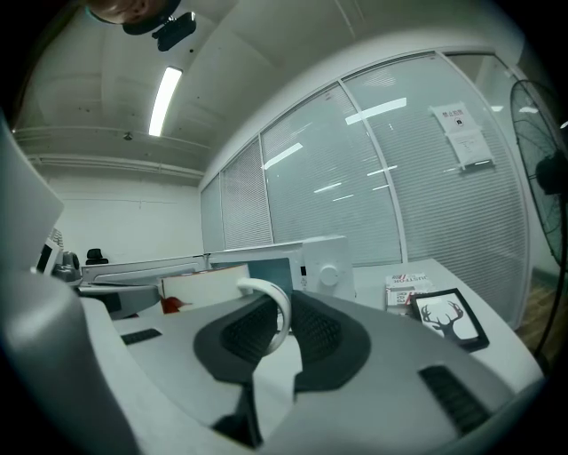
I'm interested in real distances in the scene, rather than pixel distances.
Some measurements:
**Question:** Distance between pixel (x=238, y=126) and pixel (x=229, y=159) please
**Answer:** 0.59 metres

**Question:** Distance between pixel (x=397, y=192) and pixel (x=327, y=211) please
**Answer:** 0.51 metres

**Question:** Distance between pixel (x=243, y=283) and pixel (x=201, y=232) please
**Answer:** 3.26 metres

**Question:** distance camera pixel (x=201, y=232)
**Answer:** 2.78 metres

